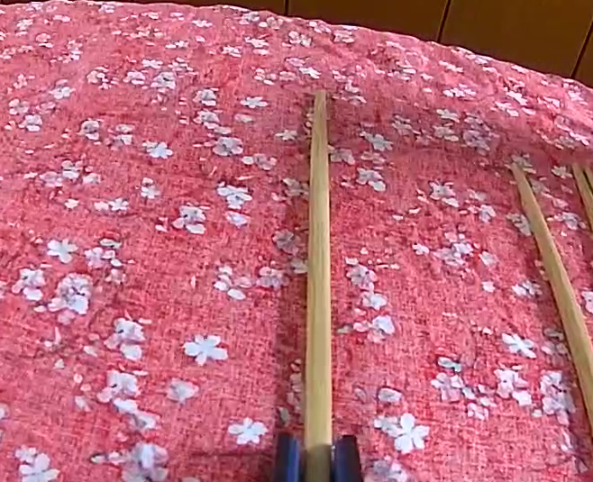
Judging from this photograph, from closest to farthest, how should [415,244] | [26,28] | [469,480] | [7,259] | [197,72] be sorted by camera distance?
[469,480], [7,259], [415,244], [197,72], [26,28]

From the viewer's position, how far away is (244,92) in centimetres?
25.5

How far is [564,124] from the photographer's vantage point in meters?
0.282

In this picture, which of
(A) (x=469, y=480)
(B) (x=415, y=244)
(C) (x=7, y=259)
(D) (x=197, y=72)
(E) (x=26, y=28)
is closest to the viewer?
(A) (x=469, y=480)

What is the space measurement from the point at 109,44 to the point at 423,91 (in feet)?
0.561

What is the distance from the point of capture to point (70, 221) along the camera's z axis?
181 mm

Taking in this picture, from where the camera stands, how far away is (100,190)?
7.66 inches

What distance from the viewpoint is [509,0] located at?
122.7 cm

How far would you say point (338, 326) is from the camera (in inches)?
6.35

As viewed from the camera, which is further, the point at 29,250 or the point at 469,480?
the point at 29,250

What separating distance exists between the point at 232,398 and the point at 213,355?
1.4 cm

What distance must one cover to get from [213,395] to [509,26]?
4.603 ft

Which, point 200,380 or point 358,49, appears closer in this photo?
point 200,380

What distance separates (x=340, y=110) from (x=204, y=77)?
0.069 meters

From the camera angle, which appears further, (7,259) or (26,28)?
(26,28)

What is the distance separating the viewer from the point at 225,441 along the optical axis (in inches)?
5.13

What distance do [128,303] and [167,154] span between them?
0.256 ft

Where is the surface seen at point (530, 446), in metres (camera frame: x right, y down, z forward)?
(0.066, 0.056, 0.137)

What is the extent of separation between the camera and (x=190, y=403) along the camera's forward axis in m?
0.137

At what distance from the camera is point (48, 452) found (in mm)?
121

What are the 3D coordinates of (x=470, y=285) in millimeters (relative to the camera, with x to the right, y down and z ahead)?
(59, 14, 181)

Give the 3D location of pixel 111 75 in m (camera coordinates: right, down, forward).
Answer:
(-0.091, -0.084, 0.258)
